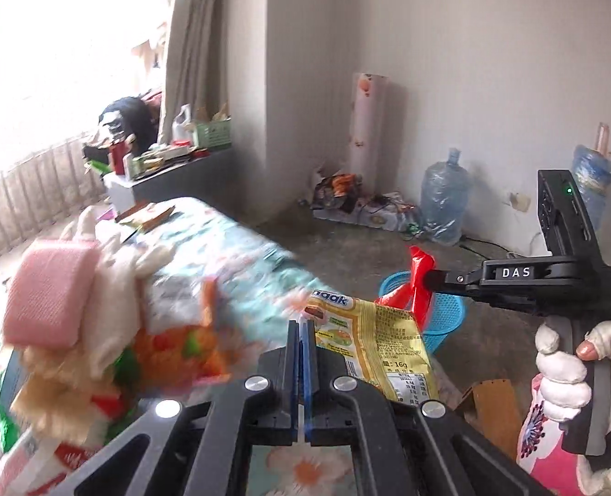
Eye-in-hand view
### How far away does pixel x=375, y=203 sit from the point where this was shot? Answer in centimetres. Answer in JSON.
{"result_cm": 151.3}

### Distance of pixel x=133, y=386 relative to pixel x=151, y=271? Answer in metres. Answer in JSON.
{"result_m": 0.100}

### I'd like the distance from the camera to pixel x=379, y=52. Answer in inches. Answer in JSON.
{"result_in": 52.1}

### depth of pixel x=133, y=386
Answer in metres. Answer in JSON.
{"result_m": 0.179}

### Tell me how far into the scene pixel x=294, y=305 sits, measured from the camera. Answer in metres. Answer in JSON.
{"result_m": 0.322}

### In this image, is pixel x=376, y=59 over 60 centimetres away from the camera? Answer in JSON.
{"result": true}

